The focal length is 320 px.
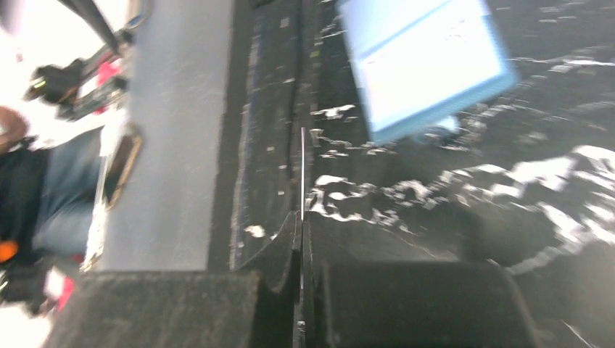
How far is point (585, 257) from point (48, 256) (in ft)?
3.454

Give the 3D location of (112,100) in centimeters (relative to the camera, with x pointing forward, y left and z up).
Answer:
(72.4, 45.4, 17.9)

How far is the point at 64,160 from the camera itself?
0.958 m

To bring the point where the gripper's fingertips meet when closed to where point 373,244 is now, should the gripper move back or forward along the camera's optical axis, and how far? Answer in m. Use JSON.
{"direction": "forward", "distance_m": 0.098}

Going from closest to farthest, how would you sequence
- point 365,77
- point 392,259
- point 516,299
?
point 516,299, point 392,259, point 365,77

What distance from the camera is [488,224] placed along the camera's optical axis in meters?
0.198

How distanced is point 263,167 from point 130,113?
1.491ft

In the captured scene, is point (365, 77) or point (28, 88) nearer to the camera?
point (365, 77)

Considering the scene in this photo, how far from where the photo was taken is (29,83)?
0.815 meters

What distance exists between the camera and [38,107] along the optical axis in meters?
0.888

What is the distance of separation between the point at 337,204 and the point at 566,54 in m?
0.184

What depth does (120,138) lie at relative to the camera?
2.084ft

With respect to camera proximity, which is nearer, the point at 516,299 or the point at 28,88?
the point at 516,299

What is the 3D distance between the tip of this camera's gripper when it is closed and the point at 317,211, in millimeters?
141

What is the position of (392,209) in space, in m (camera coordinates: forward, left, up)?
(0.242, -0.065, -0.025)

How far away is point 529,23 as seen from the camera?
199mm

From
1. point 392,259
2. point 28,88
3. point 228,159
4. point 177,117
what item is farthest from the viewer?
point 28,88

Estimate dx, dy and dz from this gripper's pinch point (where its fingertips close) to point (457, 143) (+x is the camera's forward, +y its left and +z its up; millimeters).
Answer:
(68, -106, 43)

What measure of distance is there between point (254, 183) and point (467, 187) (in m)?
0.224

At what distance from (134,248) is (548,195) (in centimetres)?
57.4

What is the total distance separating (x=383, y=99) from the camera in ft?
0.821

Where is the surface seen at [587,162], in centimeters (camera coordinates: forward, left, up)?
(17.1, -15.4, 0.8)

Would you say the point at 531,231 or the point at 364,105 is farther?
the point at 364,105

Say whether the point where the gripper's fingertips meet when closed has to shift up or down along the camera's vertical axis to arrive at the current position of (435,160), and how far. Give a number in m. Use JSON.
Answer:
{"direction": "up", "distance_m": 0.031}

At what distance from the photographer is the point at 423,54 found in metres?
0.233

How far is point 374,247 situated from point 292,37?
0.245 metres

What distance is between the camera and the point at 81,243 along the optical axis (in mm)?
772
